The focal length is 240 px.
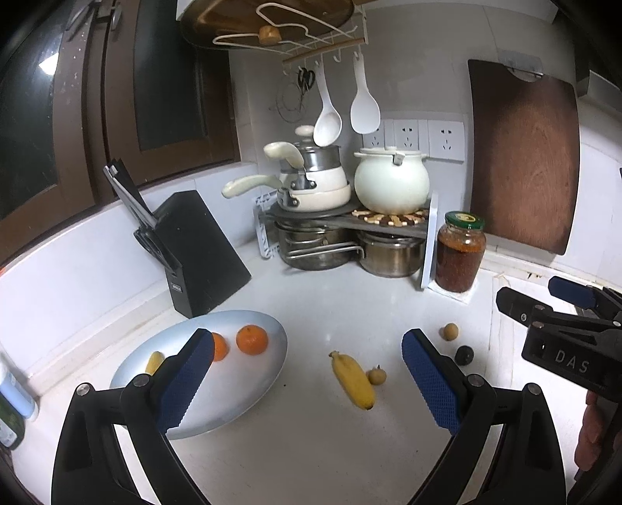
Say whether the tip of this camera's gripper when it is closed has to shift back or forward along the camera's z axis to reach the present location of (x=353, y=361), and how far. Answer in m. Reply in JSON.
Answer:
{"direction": "forward", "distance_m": 0.164}

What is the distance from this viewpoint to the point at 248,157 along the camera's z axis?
597 millimetres

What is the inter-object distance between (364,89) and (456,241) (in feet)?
1.141

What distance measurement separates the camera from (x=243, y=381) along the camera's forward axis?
29.4 cm

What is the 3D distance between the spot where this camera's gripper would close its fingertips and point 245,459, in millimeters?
208

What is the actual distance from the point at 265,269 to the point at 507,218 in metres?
0.585

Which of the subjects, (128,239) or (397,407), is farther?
(128,239)

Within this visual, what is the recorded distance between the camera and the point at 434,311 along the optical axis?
1.257 feet

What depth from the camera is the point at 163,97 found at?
1.265 ft

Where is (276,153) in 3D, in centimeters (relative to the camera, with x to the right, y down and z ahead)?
(-4.7, -16.5, 33.0)

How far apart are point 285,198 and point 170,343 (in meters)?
0.375

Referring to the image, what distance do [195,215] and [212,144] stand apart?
28.4cm

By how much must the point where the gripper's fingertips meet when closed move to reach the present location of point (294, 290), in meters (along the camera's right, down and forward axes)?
(-0.028, 0.021, 0.362)

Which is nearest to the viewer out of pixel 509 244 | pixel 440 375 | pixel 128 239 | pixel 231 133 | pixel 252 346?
pixel 440 375

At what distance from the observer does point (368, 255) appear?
1.636 feet

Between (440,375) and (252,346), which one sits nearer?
(440,375)

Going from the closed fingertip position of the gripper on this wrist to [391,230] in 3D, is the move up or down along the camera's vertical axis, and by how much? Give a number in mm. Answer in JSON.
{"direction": "up", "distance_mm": 94}

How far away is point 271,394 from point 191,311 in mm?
231

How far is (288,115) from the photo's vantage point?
53.9 cm

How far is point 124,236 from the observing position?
0.365 metres

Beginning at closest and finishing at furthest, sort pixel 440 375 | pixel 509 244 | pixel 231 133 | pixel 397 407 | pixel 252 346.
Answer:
pixel 440 375
pixel 397 407
pixel 252 346
pixel 509 244
pixel 231 133

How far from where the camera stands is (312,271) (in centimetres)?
55.0

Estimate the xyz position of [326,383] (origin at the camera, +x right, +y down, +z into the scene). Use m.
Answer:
(0.024, 0.159, 0.287)

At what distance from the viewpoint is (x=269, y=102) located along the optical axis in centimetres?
53.6

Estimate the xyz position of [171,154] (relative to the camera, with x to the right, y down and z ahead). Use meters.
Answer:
(-0.323, -0.258, 0.455)

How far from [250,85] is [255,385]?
669 mm
